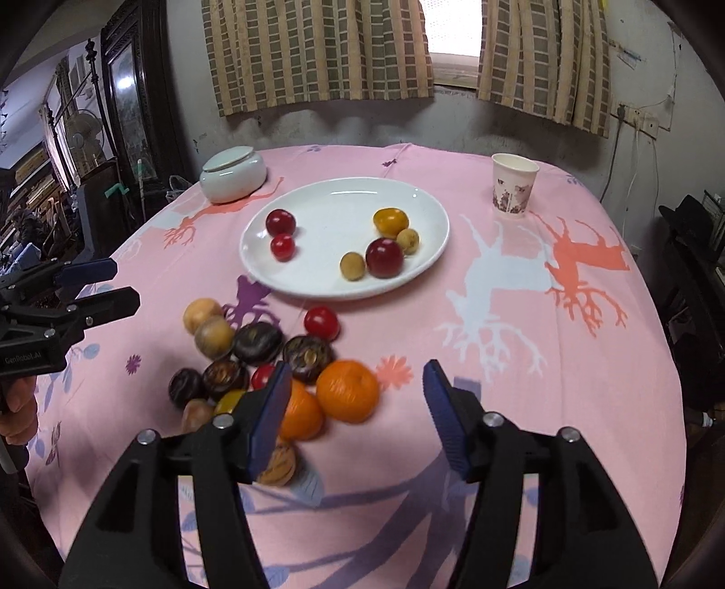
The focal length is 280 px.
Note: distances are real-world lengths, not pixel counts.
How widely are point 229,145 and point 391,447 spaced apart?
1482 mm

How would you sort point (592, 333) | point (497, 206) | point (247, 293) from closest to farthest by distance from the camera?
1. point (592, 333)
2. point (247, 293)
3. point (497, 206)

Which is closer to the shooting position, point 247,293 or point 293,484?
point 293,484

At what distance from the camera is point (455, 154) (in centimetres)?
51.9

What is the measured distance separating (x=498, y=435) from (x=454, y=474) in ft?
0.42

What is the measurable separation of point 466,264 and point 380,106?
880 millimetres

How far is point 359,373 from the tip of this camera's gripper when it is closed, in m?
0.06

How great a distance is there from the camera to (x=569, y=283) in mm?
250

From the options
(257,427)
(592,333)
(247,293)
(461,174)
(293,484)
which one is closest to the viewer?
(257,427)

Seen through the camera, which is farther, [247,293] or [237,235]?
[237,235]

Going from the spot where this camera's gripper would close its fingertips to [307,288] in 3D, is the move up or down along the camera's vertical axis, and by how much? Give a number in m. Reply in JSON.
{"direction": "up", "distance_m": 0.045}

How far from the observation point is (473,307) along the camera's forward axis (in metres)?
0.26

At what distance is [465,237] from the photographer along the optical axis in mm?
332

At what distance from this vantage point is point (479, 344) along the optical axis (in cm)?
23.0

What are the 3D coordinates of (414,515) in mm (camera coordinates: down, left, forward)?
(149, -37, 143)

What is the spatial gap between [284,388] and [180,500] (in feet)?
0.59

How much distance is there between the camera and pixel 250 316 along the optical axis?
276 mm

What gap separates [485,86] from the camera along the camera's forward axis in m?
0.60

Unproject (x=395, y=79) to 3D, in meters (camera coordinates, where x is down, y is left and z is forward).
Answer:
(-0.690, -0.117, 0.689)

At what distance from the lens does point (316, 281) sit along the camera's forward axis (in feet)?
0.98

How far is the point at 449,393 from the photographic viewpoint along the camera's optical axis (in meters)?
0.09

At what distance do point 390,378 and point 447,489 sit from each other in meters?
0.10

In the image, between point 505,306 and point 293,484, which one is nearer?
point 293,484

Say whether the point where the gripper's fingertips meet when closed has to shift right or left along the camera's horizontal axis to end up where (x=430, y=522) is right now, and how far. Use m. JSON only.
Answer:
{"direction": "right", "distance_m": 0.047}

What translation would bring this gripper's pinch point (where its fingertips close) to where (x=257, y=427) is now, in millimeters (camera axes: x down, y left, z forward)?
(4, 33, -53)

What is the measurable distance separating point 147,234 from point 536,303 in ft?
2.12

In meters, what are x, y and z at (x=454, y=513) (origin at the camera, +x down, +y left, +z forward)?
(0.148, -0.065, 0.139)
